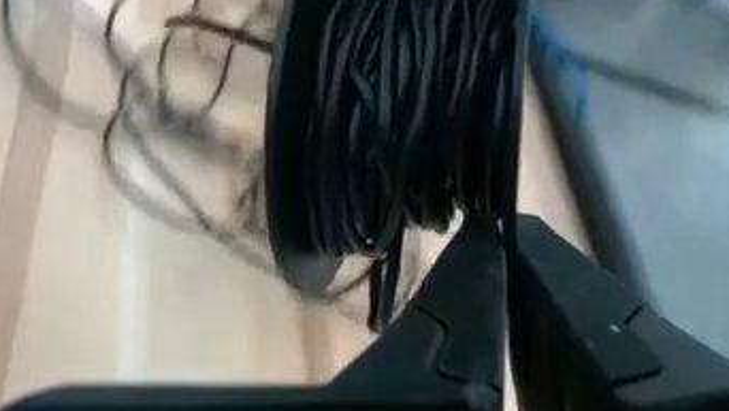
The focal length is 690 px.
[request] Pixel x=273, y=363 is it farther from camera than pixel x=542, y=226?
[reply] Yes.
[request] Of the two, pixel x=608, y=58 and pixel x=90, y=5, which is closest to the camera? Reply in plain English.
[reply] I'd say pixel x=90, y=5.
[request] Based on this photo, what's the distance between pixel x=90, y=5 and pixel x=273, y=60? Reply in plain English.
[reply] It comes to 27.2cm.
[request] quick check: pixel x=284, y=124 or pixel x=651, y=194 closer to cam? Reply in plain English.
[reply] Pixel x=284, y=124 sits closer.
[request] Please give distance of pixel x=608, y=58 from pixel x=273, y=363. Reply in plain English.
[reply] Approximately 226.9cm.
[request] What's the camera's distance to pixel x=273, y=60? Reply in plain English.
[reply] I'd estimate 10.0cm.
